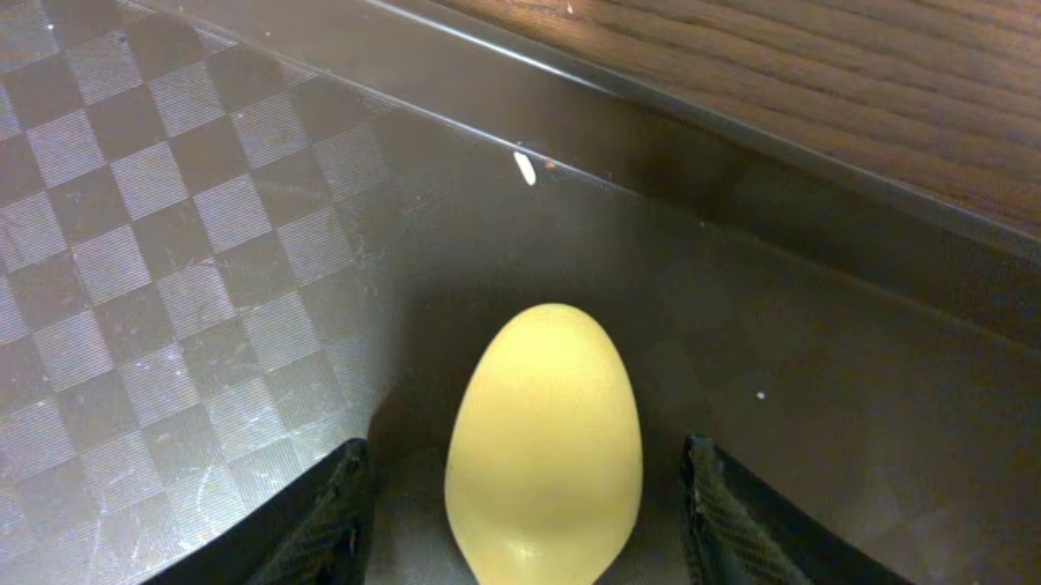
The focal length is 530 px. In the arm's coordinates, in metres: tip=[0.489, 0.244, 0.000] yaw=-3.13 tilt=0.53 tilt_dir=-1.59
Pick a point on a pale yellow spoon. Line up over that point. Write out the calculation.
Pale yellow spoon: pixel (544, 478)
Going straight down, the gripper lands at: (514, 484)
Error right in the picture ≈ 0.005 m
Error up in the picture ≈ 0.003 m
Picture right, in the arm's axes = (cos(yaw), sin(yaw)) = (cos(-3.13), sin(-3.13)) = (-1.000, -0.012)
Picture up, in the arm's axes = (-sin(yaw), cos(yaw)) = (0.012, -1.000)
Move = error right · picture right + error up · picture up = 0.005 · (-1.000, -0.012) + 0.003 · (0.012, -1.000) = (-0.005, -0.003) m
Goal = tip + move = (0.489, 0.244) + (-0.005, -0.003) = (0.484, 0.241) m
Distance to move = √((-0.005)² + (-0.003)²) = 0.006 m
Lined up before the move (within 0.02 m)? 0.006 < 0.02, so yes
